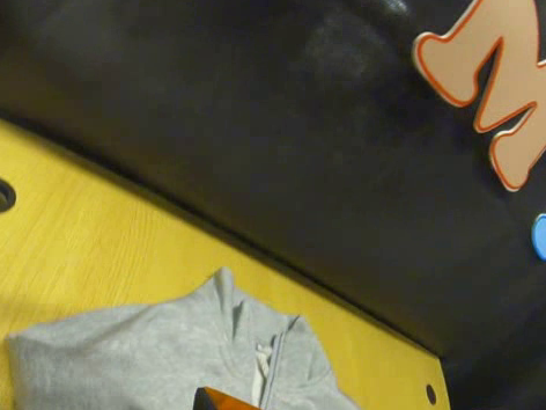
Prompt: How far does the point at (78,65) lie from the point of view of this shot?
[A] 11 inches
[B] 3 inches
[C] 5 inches
Response: A

Prompt: Would you say the point at (59,359) is behind the point at (126,326), depth-wise, from the camera's view?
[A] No
[B] Yes
Response: A

Prompt: Distance of the point at (46,53) from the lens?
[A] 20 inches
[B] 10 inches
[C] 14 inches
Response: B

